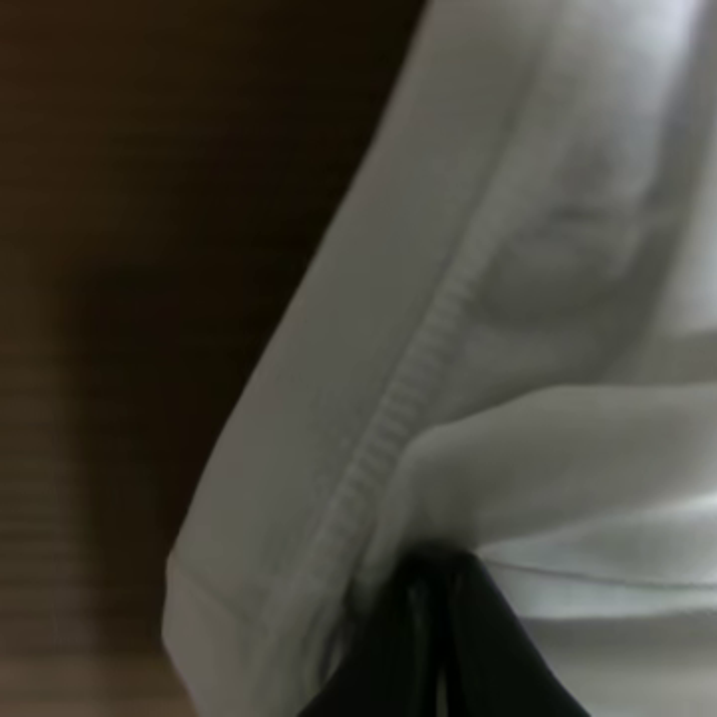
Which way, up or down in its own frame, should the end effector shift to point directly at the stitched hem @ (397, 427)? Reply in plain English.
To aim directly at the stitched hem @ (397, 427), the end effector must shift, in its own frame, up.
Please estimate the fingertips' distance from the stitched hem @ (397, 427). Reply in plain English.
The distance separating the stitched hem @ (397, 427) from the fingertips is 2.5 cm.
